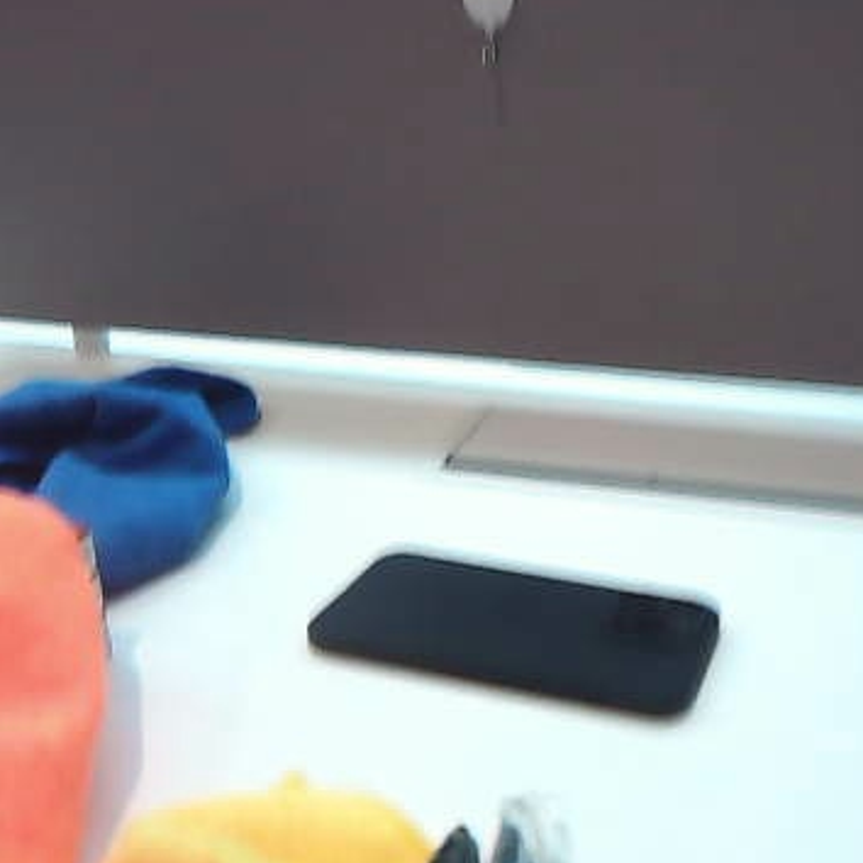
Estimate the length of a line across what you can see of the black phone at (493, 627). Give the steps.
Actual size ≈ 16.2 cm
Edge pixels: (335, 601), (708, 663)
Apparent size = √((708 − 335)² + (663 − 601)²) = 378 px
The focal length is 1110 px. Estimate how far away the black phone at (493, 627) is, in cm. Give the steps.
Distance = focal length × actual size ÷ apparent size = 1110 × 16.2 ÷ 378 = 47.6 cm
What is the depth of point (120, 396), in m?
0.57
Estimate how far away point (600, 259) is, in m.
0.69
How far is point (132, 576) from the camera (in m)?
0.50
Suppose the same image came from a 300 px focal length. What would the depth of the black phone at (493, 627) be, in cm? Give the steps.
Distance = focal length × actual size ÷ apparent size = 300 × 16.2 ÷ 378 = 12.9 cm
